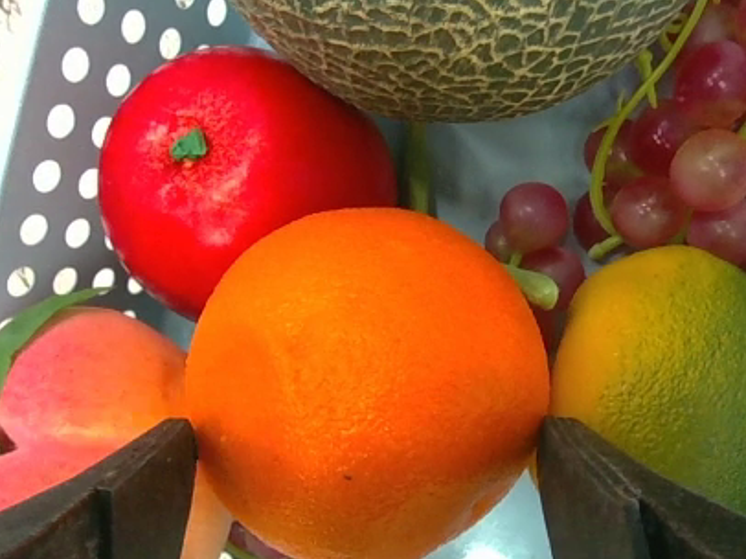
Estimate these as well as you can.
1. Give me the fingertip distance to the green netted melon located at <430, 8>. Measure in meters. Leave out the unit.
0.081
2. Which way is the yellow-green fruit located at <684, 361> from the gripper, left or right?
right
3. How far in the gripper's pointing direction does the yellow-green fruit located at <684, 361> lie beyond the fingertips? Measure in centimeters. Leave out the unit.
0.7
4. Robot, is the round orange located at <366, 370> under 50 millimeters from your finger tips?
yes
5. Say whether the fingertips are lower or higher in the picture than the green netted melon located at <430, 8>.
lower
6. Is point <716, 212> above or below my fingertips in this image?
above
